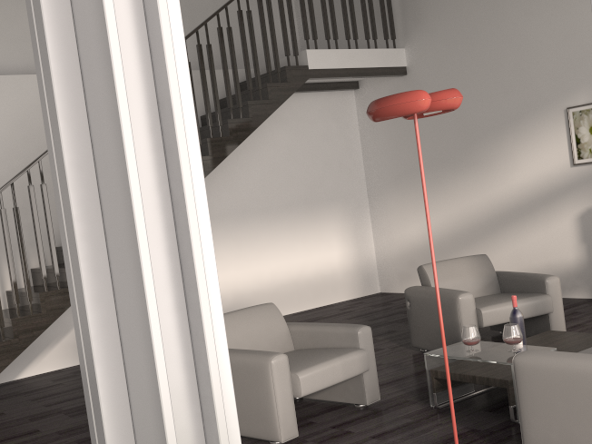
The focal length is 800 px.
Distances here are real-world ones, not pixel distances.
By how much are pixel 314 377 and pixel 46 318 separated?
10.7ft

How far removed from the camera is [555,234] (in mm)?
8428

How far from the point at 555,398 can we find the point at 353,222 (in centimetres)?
684

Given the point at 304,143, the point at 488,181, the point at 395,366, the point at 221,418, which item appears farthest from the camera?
the point at 304,143

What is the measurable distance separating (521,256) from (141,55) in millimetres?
7920

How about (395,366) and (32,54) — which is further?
(32,54)

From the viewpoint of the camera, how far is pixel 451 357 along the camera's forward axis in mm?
4849

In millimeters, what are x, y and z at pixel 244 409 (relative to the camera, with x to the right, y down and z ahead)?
(-306, 1116, 4768)

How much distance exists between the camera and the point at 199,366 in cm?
141

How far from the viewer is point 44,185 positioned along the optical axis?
23.3ft

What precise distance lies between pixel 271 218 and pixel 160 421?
331 inches

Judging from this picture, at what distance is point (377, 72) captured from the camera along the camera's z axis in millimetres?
9527

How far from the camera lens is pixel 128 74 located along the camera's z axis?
4.50ft

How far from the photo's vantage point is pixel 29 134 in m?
8.03

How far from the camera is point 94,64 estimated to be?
1.36 m

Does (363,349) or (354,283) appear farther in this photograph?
(354,283)

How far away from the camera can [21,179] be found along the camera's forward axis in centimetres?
796

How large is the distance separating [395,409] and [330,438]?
617 millimetres

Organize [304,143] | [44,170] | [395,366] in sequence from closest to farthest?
[395,366]
[44,170]
[304,143]

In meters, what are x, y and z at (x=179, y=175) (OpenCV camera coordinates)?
(-0.20, -0.08, 1.38)

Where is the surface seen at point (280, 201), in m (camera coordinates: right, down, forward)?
(-0.20, -0.25, 9.81)

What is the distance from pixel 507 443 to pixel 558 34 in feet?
16.8

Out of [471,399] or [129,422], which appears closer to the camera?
[129,422]
